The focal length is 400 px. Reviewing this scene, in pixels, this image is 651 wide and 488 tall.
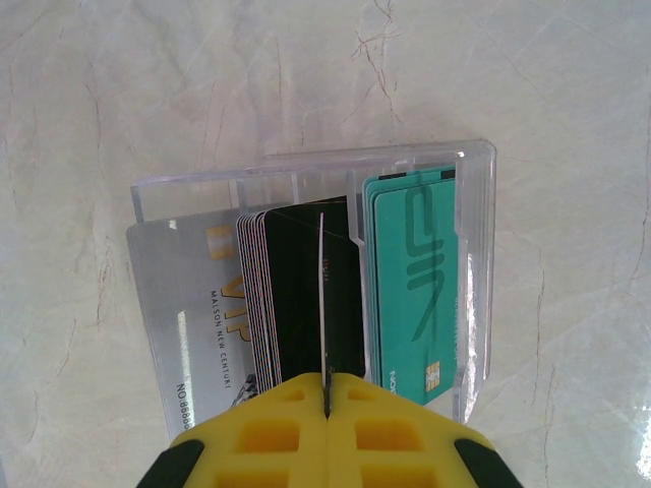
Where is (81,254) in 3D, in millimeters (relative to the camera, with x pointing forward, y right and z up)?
(212, -127, -5)

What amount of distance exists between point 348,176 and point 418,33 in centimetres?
7.2

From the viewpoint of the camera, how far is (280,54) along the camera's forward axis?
6.47 inches

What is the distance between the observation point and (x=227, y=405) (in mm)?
147

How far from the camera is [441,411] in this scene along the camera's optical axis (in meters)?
0.192

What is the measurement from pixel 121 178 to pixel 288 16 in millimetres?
109

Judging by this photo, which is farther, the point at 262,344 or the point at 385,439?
the point at 262,344

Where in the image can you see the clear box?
[295, 173]

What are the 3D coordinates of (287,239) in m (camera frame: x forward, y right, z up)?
(0.122, -0.010, 0.002)

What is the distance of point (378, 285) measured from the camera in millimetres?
130

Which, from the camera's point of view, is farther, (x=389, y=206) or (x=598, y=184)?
(x=598, y=184)

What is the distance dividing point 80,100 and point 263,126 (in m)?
0.092

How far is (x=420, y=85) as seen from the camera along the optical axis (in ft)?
0.513

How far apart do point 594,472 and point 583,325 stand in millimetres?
75

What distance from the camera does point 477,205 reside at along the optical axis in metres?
0.158

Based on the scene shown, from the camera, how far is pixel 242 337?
0.476 feet

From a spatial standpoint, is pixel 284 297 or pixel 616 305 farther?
pixel 616 305

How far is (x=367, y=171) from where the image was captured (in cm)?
12.3
